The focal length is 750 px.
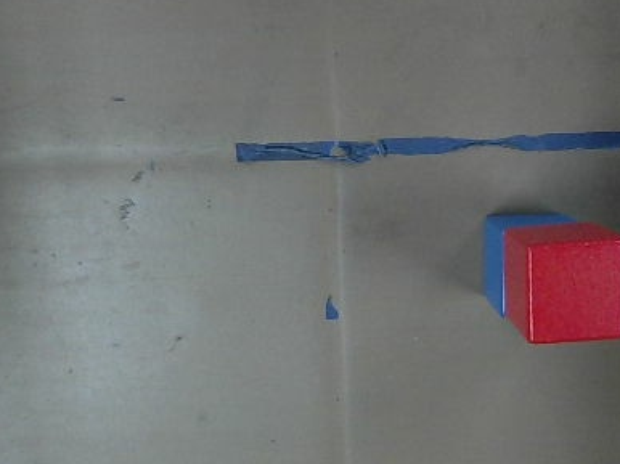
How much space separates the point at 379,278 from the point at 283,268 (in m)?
0.057

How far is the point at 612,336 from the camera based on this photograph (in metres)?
0.345

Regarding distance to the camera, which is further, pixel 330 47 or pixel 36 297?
pixel 36 297

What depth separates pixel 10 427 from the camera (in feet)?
1.536

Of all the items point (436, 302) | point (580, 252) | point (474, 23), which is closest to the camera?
point (580, 252)

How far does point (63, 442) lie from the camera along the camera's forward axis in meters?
0.469

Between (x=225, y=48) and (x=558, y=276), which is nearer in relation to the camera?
(x=558, y=276)

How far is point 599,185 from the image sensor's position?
1.410 feet

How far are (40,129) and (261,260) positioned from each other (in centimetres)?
14.4

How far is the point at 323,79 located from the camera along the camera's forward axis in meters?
0.425

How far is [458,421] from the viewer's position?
45.8 cm

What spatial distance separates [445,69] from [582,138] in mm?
90

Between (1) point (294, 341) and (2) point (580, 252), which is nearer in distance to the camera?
(2) point (580, 252)

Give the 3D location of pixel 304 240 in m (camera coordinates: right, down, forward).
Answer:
(-0.003, 0.005, 0.442)

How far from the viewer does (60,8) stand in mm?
424

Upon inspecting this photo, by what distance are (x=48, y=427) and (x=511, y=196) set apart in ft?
1.022

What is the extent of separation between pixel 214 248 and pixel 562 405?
0.772 ft

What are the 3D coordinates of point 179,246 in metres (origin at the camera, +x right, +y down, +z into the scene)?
(-0.076, 0.008, 0.445)

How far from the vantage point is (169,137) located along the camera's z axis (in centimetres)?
43.4

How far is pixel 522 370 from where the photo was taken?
1.481ft

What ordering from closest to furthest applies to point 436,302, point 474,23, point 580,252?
point 580,252 < point 474,23 < point 436,302

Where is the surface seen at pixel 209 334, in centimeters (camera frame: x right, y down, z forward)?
(-6.0, 6.2, 45.4)

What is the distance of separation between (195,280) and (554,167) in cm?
22.2
